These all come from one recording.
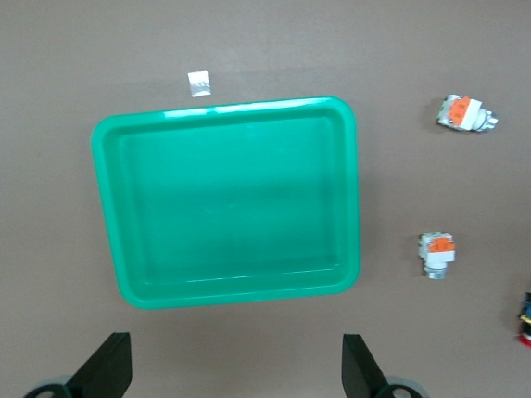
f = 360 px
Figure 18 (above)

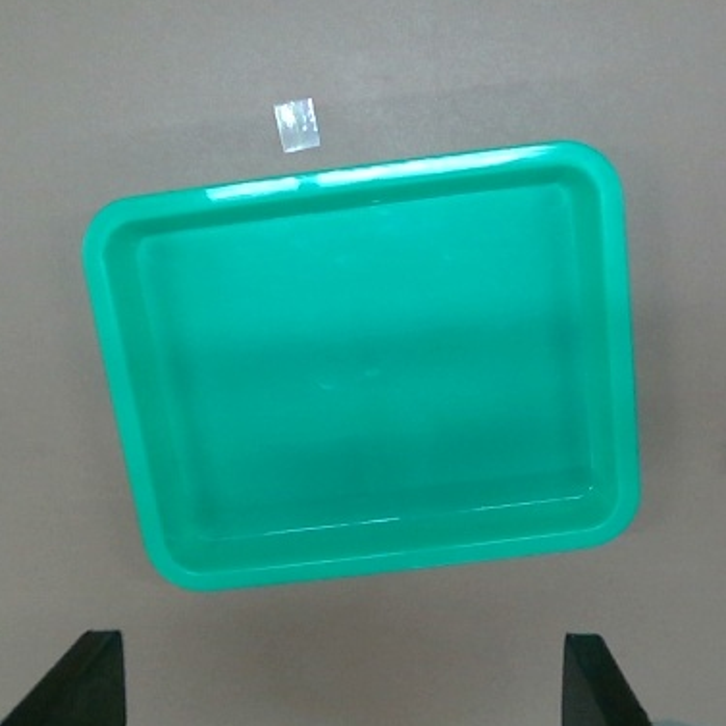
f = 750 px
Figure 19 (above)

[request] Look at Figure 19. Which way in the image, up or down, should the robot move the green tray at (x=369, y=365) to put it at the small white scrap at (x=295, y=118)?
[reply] up
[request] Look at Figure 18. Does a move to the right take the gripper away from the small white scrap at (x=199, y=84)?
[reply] yep
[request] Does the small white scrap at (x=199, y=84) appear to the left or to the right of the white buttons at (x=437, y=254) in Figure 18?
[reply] left
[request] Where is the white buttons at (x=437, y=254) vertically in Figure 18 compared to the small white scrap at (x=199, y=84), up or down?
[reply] down
